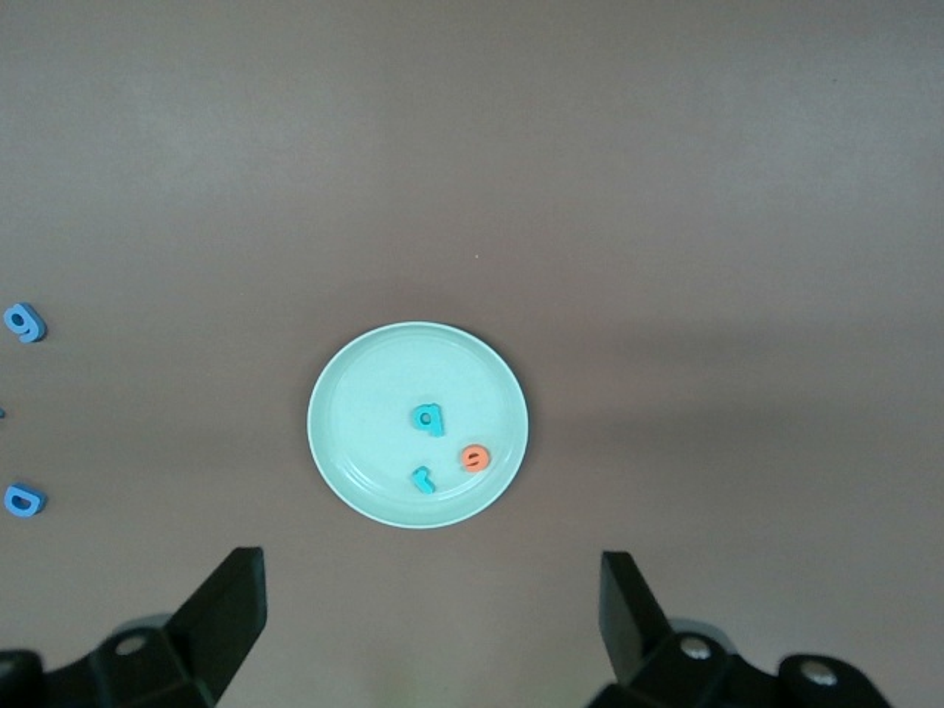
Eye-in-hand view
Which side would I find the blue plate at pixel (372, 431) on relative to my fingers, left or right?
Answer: It's left for the blue plate.
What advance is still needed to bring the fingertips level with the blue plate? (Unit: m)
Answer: 0.366 m more.
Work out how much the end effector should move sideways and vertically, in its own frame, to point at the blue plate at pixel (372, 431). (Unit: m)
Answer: Move 0.082 m to the left and 0.053 m down.
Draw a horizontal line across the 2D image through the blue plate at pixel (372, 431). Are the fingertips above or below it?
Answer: The fingertips appear below the blue plate at pixel (372, 431) in the 2D image.
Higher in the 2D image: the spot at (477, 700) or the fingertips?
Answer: In the 2D image, the fingertips appear higher than the spot at (477, 700).
